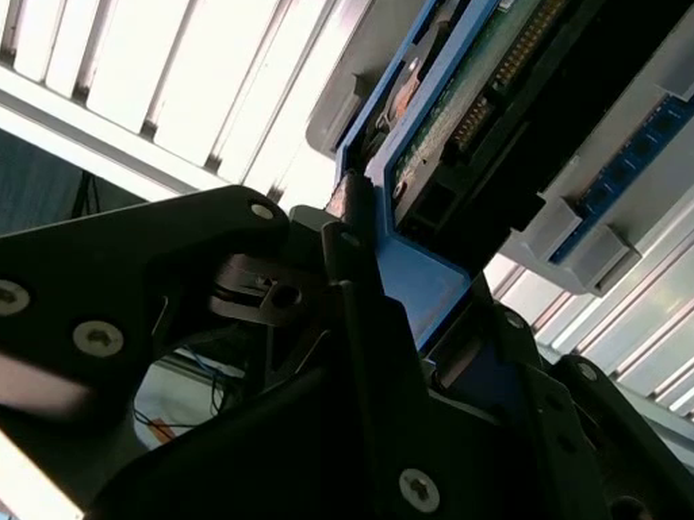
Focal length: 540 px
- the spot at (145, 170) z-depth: 0.324 metres.
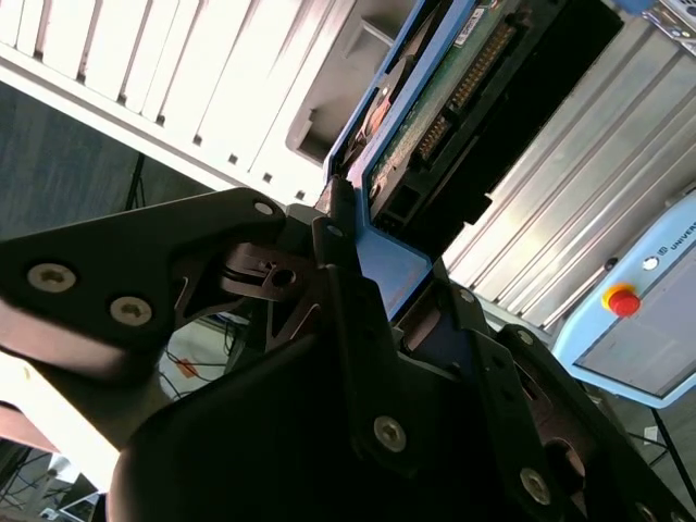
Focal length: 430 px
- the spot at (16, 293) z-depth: 0.063 metres.
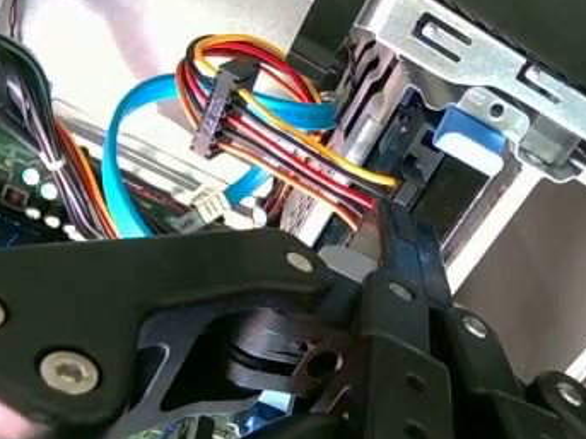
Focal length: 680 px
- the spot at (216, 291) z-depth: 0.096 metres.
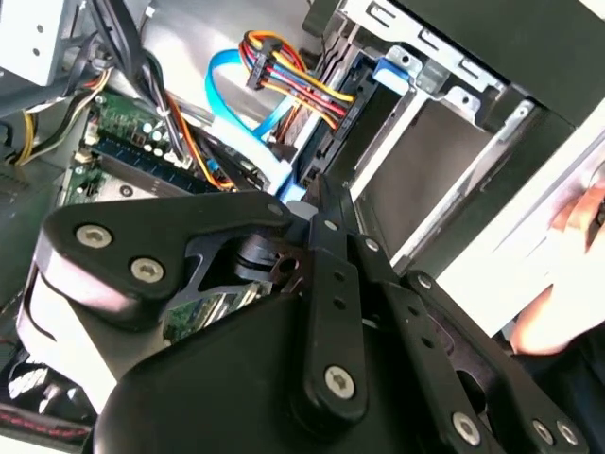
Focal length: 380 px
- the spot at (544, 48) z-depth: 0.153 metres.
